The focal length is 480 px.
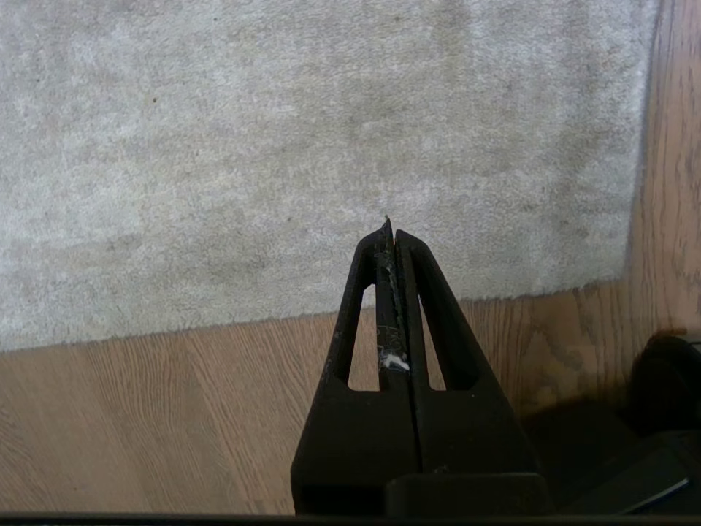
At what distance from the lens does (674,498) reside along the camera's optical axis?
334mm

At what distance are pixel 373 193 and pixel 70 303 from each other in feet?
1.172

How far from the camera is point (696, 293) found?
506 millimetres

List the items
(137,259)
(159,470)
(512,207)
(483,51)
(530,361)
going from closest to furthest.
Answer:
(483,51) < (512,207) < (137,259) < (530,361) < (159,470)

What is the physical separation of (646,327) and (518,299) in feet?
0.497

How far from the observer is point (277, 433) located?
0.598 m

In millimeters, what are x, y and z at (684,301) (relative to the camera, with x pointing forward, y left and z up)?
(510, -363, -42)

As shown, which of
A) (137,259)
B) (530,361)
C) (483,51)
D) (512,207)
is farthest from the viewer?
(530,361)

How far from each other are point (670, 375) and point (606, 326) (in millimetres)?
77

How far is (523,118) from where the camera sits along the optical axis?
0.424 meters

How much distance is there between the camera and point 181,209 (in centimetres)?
47.3

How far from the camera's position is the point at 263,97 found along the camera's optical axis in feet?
1.406

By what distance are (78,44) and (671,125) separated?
1.771 ft

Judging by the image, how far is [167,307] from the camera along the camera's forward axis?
0.520m

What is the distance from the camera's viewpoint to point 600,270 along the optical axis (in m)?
0.479

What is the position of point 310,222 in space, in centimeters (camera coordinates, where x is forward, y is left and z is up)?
(47.3, 3.9, 4.0)

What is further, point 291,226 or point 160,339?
point 160,339

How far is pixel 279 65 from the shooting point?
16.44 inches

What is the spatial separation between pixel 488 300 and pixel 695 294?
22.3 centimetres

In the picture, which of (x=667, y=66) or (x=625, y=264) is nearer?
(x=667, y=66)

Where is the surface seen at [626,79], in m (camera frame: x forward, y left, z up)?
(0.410, -0.239, 0.159)

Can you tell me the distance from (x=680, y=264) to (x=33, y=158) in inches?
26.07

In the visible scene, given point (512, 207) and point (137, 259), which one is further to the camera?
point (137, 259)
